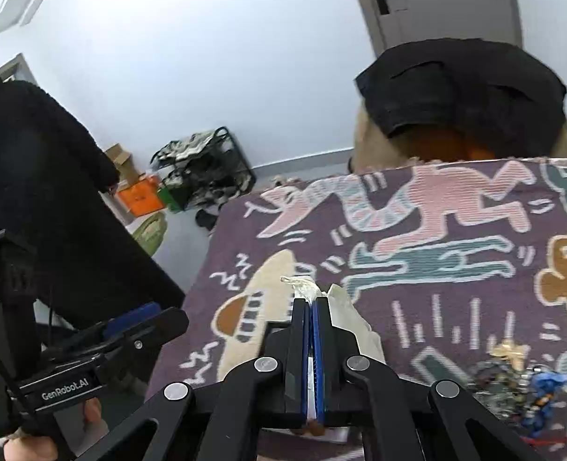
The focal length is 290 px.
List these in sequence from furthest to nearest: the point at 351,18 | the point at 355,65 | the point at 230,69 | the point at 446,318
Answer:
the point at 230,69, the point at 355,65, the point at 351,18, the point at 446,318

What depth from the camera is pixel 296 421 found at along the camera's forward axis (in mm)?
65

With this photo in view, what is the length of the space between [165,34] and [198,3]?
29.8cm

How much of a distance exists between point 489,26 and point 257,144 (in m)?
1.64

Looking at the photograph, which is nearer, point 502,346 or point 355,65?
point 502,346

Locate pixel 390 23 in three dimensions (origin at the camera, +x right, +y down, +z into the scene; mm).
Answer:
(517, -1058, 1111)

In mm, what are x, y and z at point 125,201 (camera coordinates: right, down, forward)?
(-1491, -274, 2414)

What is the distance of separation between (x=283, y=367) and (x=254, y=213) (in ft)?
1.47

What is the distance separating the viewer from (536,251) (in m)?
0.26

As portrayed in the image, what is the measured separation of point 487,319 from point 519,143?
385mm

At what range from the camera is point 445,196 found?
37.5cm

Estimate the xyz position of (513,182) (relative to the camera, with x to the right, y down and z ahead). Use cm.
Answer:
(33.7, -7.4, 32.3)

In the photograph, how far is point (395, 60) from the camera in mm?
514

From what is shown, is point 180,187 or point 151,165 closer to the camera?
point 151,165

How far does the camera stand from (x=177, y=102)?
1739 millimetres

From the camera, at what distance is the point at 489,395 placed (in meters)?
0.19

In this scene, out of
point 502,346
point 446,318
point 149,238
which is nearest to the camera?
point 502,346

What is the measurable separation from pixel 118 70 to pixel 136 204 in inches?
48.26

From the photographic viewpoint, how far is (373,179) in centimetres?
43.0

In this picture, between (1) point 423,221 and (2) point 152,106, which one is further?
(2) point 152,106

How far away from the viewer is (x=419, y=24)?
1.06m

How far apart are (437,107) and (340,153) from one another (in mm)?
1353

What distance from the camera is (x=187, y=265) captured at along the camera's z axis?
5.647 feet
